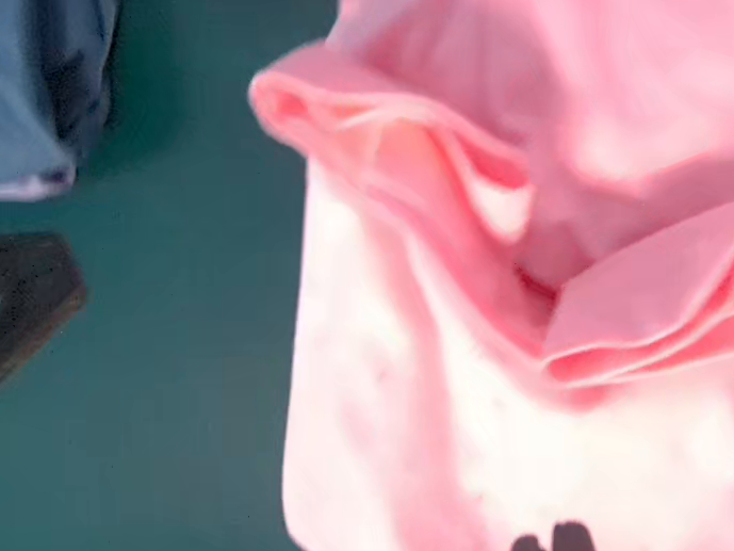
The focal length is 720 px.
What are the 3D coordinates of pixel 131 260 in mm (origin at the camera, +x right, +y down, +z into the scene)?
(-115, -10, 404)

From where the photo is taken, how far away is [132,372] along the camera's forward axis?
0.418 meters

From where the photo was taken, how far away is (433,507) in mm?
253

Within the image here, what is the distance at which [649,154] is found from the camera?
0.183 meters

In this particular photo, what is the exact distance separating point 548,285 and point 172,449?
0.822 ft

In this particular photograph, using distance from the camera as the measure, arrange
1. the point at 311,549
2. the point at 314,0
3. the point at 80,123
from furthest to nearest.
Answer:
the point at 80,123 > the point at 311,549 > the point at 314,0

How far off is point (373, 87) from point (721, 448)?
0.133 m

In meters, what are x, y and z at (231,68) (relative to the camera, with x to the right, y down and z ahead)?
(-0.056, -0.085, 0.324)

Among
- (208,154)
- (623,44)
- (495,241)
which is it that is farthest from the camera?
(208,154)

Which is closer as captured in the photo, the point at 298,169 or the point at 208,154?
the point at 298,169

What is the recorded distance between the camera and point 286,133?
0.230m

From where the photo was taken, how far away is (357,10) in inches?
10.14

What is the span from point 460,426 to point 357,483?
52 millimetres

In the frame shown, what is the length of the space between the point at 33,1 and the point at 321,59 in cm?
20.7

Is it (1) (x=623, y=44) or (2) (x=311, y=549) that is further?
(2) (x=311, y=549)

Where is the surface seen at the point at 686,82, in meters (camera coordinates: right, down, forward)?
(0.084, -0.047, 0.173)

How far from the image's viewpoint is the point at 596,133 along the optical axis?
19.2 cm

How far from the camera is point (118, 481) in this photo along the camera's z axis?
17.52 inches

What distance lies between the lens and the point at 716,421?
177 mm

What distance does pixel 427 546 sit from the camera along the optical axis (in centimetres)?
25.5

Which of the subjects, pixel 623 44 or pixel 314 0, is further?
pixel 314 0

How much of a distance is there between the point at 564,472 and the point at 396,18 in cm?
14.6
